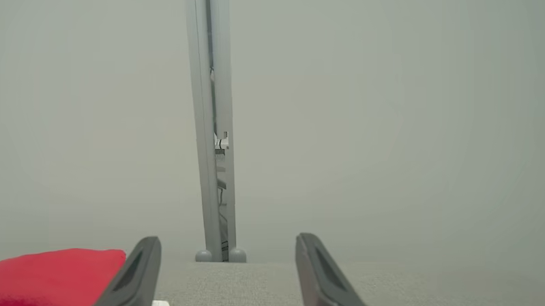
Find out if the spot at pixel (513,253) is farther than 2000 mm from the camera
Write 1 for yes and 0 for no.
0
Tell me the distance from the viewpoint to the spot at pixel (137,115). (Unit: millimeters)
660 mm
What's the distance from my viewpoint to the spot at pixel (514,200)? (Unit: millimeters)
705 mm
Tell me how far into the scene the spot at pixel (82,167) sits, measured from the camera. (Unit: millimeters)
669 mm
